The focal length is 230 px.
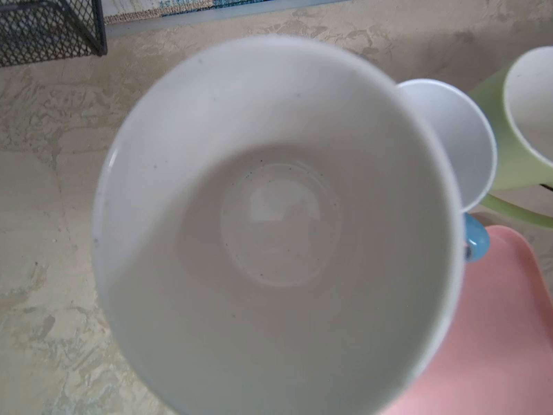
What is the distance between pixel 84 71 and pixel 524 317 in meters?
0.508

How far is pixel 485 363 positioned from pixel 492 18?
36.2 cm

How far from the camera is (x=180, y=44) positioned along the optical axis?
0.817ft

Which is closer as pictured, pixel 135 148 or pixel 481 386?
pixel 135 148

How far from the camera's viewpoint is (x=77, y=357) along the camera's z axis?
7.65 inches

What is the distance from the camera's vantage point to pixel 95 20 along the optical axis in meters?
0.157

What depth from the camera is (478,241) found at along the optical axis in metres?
0.164

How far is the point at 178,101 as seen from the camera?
2.24 inches

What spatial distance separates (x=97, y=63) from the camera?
9.15 inches

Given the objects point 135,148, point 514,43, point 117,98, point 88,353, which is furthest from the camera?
point 514,43

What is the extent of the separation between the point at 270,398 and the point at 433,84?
181 millimetres

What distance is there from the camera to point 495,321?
25.1 centimetres

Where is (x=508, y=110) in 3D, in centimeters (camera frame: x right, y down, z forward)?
(14.4, -5.7, 16.2)

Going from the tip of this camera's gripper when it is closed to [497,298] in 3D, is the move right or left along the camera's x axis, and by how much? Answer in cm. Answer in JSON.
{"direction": "right", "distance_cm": 22.4}

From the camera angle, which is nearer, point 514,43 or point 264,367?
point 264,367

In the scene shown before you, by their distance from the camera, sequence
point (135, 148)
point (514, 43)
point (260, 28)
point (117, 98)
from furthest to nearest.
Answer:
point (514, 43) → point (260, 28) → point (117, 98) → point (135, 148)

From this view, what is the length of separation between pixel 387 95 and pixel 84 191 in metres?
0.270

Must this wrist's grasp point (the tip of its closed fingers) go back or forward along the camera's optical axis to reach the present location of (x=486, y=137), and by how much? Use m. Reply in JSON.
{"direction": "forward", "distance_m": 0.062}

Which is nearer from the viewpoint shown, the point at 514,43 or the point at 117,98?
the point at 117,98

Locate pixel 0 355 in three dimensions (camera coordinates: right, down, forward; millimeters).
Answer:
(-249, 126, 185)

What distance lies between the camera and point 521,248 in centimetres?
25.9

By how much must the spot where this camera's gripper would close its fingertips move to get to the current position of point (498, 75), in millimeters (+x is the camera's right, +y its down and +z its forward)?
(159, -131, 77)

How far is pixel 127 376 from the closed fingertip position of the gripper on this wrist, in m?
0.186

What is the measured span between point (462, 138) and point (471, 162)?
1.7cm

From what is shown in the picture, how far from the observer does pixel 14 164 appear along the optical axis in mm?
206

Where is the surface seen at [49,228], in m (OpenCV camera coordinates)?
(-0.223, 0.020, 0.204)

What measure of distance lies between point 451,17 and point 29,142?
1.638 ft
